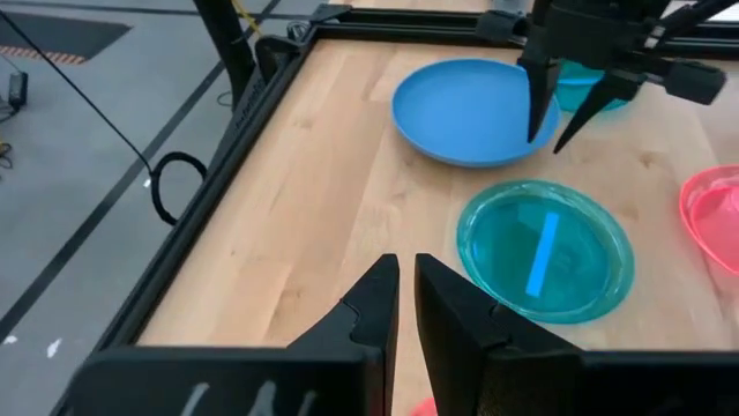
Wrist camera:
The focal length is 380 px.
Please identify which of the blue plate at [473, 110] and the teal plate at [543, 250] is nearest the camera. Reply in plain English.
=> Weighing the blue plate at [473, 110] against the teal plate at [543, 250] for camera distance, the nearer is the teal plate.
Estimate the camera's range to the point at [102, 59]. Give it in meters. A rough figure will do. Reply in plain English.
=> The picture puts the point at [102, 59] at a depth of 2.38m.
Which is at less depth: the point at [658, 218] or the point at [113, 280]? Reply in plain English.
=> Looking at the point at [658, 218] and the point at [113, 280], the camera sits closer to the point at [658, 218].
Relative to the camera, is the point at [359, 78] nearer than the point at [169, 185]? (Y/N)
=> Y
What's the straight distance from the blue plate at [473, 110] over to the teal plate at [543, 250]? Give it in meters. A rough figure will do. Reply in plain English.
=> Between the blue plate at [473, 110] and the teal plate at [543, 250], the distance is 0.21m.
